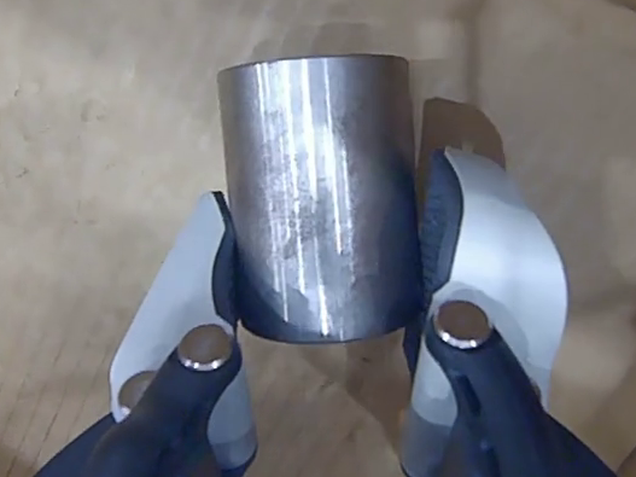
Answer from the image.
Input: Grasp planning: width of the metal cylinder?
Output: 35 millimetres
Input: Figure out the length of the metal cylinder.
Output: 50 millimetres
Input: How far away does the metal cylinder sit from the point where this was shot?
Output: 105 millimetres
